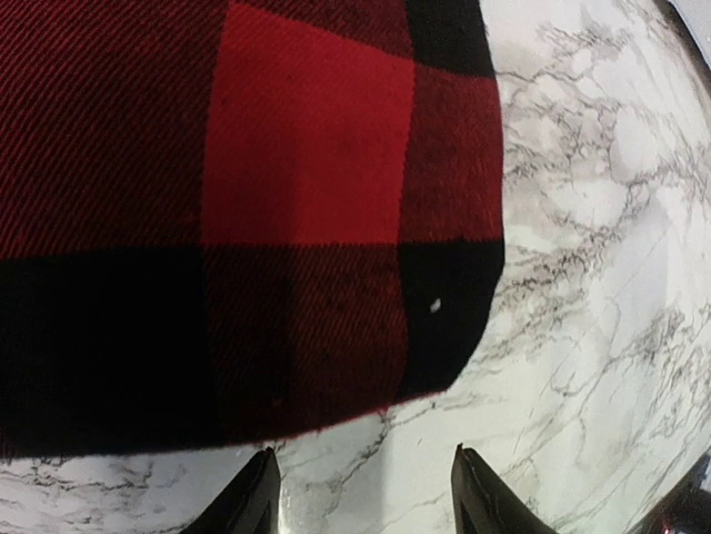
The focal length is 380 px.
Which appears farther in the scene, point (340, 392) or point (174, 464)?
point (174, 464)

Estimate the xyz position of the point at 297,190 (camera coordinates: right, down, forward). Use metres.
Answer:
(-0.011, -0.014, 0.060)

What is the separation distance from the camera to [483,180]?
0.256ft

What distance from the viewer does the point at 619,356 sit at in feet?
0.615

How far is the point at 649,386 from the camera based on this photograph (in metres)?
0.210

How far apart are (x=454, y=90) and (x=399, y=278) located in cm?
4.2

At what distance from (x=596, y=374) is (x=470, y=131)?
174 mm

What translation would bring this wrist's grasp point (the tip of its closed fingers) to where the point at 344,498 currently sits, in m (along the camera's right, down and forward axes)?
(-0.008, 0.034, 0.035)

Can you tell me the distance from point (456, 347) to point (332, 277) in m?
0.036

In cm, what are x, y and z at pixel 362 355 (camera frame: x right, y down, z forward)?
(0.0, 1.6, 7.1)

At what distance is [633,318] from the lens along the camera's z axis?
191 mm

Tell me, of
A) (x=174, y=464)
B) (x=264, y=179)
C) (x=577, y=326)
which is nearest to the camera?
(x=264, y=179)

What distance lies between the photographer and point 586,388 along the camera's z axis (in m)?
0.176

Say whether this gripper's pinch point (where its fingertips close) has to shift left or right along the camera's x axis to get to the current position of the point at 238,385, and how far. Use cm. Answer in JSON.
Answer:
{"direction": "left", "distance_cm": 2.3}

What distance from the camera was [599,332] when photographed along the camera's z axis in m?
0.176

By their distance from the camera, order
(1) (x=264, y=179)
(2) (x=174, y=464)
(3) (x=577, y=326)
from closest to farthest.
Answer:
(1) (x=264, y=179) < (2) (x=174, y=464) < (3) (x=577, y=326)

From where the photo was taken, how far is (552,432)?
0.552ft

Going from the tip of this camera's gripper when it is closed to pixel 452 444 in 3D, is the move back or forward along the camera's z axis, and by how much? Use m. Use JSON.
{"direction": "forward", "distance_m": 0.051}

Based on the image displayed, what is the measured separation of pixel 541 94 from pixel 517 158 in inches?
1.63

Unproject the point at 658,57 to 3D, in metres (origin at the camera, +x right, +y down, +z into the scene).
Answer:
(0.243, -0.178, 0.205)

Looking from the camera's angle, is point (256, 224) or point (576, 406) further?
point (576, 406)

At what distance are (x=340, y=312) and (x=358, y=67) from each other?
45mm

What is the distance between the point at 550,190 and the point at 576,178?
0.023 meters

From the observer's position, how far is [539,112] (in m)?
0.151

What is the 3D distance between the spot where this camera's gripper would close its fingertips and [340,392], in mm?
37

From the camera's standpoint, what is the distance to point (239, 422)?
0.206ft
